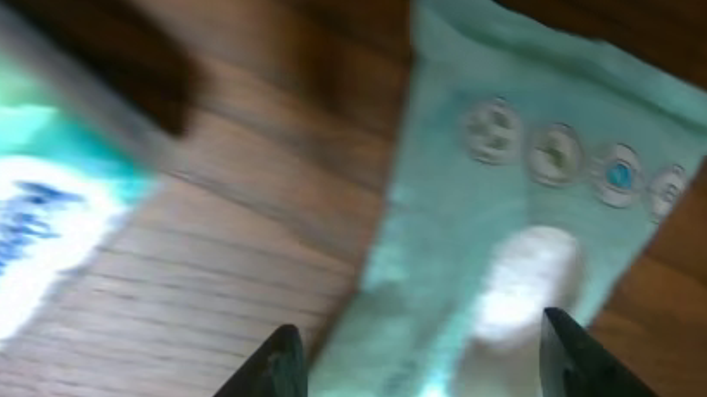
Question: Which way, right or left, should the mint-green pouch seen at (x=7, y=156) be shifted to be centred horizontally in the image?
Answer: right

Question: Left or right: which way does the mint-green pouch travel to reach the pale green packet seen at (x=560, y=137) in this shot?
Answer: right

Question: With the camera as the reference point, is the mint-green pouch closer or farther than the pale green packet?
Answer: closer

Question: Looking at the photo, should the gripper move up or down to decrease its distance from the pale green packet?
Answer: up

